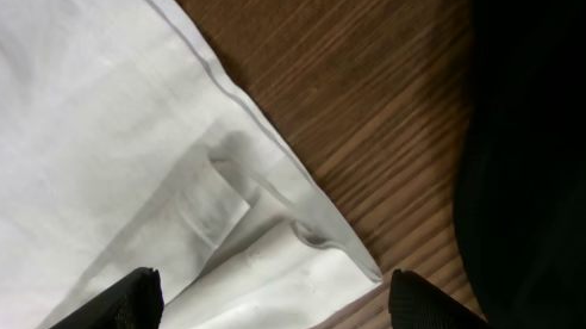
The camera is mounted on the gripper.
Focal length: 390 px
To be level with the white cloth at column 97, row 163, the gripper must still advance 3.8 inches.
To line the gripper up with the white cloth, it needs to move 3.5 inches to the left.
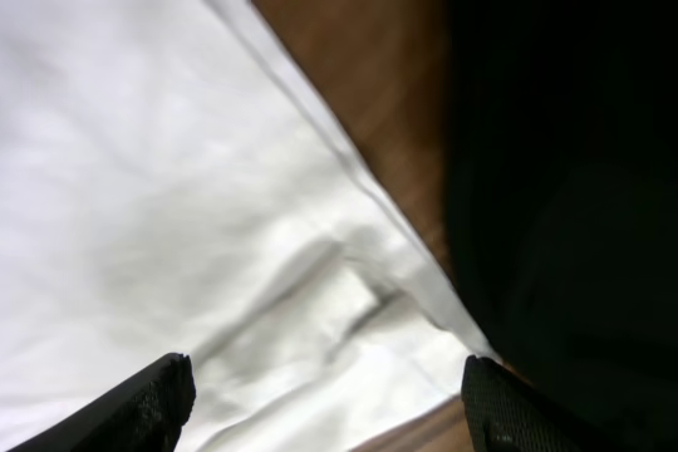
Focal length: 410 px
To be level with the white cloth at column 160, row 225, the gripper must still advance 3.3 inches.
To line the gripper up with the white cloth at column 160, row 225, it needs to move 2.8 inches to the left.
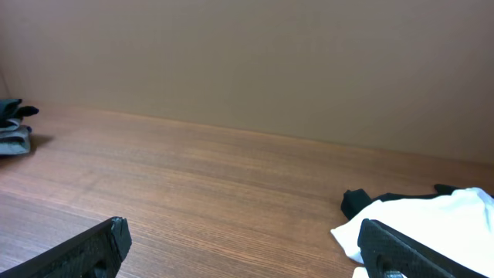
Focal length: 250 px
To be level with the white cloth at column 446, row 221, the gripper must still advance 7.2 inches.
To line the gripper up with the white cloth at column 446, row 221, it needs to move 10.5 inches to the right.
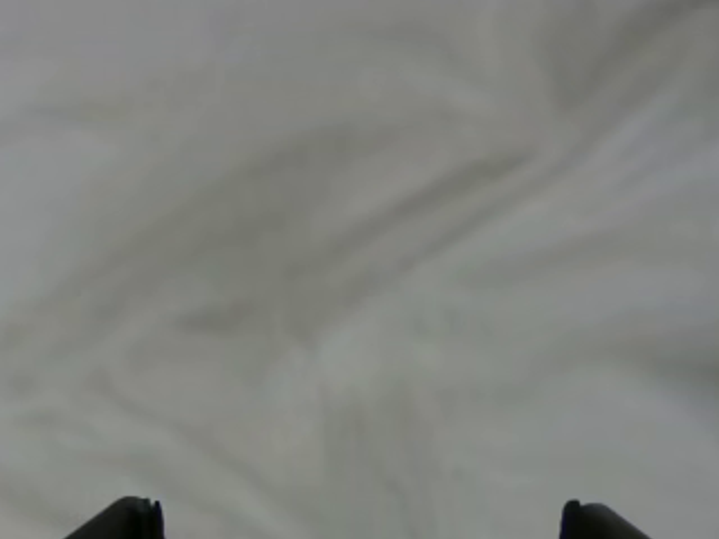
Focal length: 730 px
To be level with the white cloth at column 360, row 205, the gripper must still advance 4.3 inches.
